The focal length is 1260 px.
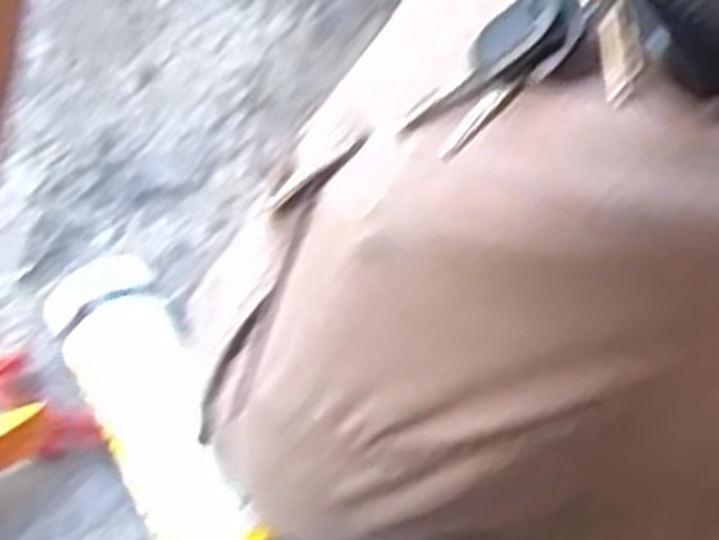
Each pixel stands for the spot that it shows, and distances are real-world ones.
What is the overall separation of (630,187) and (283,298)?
16.1 centimetres

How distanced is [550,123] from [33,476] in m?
0.353

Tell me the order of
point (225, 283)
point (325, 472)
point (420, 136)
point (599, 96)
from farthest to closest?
point (225, 283)
point (325, 472)
point (420, 136)
point (599, 96)

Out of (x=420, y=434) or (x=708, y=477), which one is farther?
(x=708, y=477)

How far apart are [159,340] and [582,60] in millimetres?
297

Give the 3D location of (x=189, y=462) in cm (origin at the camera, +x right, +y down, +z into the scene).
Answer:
(-7.8, 8.9, 58.4)

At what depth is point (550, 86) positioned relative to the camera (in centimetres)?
41.9

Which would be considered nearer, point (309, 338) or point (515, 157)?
point (515, 157)

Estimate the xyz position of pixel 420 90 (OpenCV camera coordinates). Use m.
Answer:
(0.022, -0.065, 0.459)

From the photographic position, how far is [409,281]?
0.450 m

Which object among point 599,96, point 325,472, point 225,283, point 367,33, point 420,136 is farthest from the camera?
point 367,33

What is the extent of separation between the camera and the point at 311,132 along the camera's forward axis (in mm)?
500

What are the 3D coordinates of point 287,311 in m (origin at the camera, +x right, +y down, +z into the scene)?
(-0.028, 0.017, 0.495)

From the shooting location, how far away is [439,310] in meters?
0.446

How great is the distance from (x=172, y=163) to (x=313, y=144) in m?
0.271

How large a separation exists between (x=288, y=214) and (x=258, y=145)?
0.886 ft

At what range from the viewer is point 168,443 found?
1.946 feet

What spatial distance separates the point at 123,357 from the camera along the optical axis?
0.628 m

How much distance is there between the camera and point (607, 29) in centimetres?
41.2

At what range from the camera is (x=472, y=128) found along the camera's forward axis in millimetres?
433

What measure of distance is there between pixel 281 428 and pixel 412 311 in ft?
0.275

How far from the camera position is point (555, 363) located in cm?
43.2

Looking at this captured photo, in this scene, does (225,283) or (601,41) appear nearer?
(601,41)
